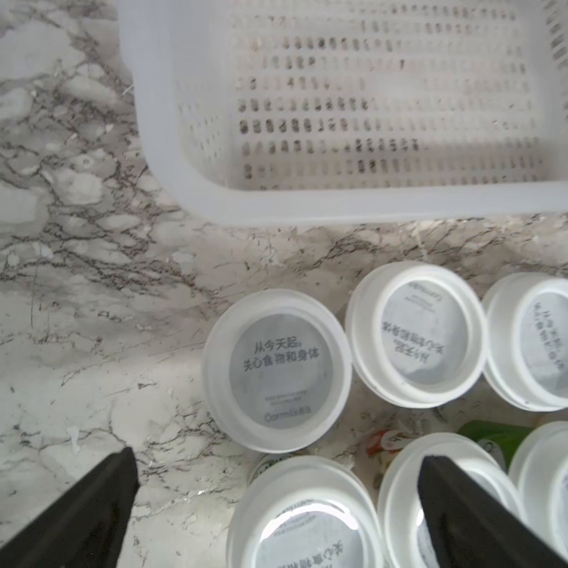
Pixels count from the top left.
**I need the distance from the fingertips to the yogurt jar at (277, 353).
(A) 7 cm
(B) 14 cm**
A

**What is the lateral distance, with direction, from the gripper tips to the white basket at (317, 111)?
(A) left: 3 cm
(B) right: 3 cm**
B

**If the gripper moves 9 cm in the direction it points, is it still short of the white basket, or not?
(A) Yes
(B) No**
A

